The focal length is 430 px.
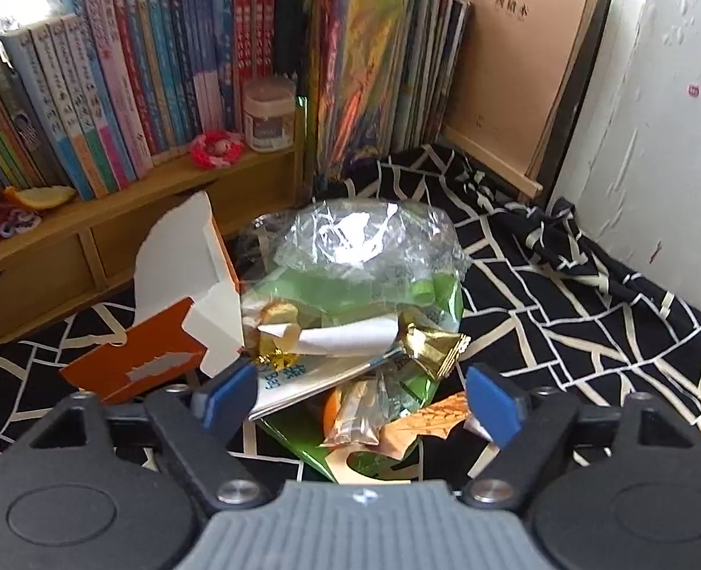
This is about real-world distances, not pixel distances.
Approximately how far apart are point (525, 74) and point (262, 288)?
37.0cm

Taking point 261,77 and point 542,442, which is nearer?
point 542,442

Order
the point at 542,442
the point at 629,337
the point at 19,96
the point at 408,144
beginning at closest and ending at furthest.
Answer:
the point at 542,442 → the point at 19,96 → the point at 629,337 → the point at 408,144

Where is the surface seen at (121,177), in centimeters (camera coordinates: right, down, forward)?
(-20.9, -9.5, 35.0)

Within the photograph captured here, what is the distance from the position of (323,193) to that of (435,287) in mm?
206

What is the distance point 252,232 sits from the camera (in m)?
0.450

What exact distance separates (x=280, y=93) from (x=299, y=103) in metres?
0.042

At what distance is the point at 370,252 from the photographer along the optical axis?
0.309 meters

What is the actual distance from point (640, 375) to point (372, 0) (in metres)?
0.456

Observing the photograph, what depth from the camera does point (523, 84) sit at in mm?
433

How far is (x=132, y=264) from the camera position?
0.383 metres

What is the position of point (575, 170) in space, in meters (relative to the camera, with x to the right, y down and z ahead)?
(0.263, -0.132, 0.450)

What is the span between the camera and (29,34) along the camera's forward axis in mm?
219

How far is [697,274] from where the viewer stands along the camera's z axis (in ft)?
1.208

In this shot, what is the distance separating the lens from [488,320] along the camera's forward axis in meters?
0.392

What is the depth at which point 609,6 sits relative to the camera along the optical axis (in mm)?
331

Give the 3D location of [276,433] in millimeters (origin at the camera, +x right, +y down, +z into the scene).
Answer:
(-52, 103, 288)

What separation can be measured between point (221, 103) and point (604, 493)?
457 millimetres

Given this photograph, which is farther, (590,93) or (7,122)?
(590,93)

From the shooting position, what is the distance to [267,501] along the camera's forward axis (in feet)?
0.186

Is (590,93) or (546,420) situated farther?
(590,93)

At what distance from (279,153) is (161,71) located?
15.4 cm

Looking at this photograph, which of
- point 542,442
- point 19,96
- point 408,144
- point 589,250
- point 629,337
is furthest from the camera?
point 408,144
